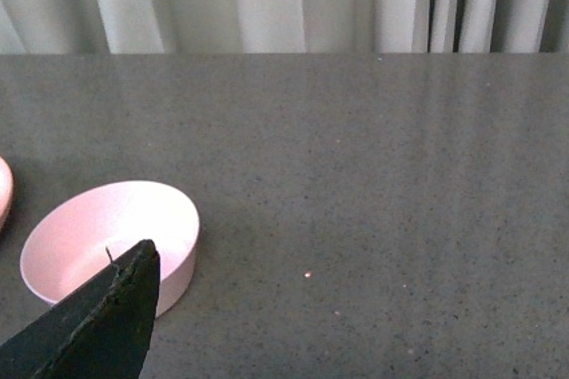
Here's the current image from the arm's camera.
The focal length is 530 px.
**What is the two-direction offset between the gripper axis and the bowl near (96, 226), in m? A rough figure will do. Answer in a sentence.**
It's 0.20 m left and 0.20 m down in the gripper's frame.

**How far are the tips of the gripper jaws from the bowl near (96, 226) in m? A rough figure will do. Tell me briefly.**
roughly 0.38 m

